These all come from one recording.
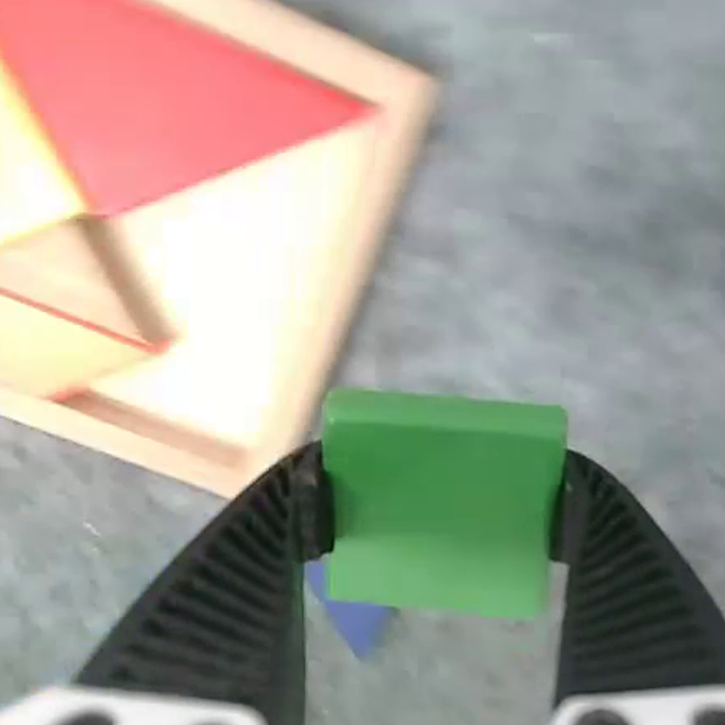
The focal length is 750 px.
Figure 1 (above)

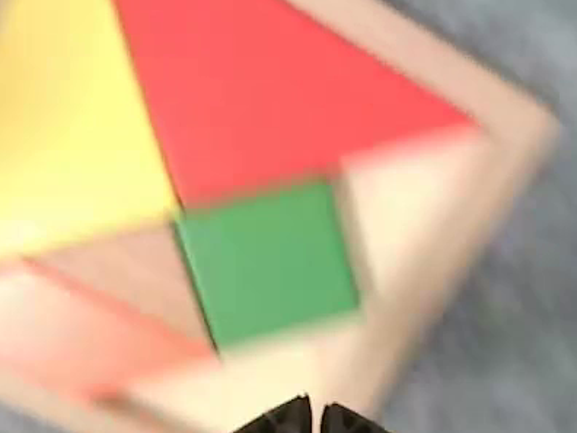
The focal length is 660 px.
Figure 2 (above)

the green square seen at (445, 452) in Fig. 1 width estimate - 3.5 cm
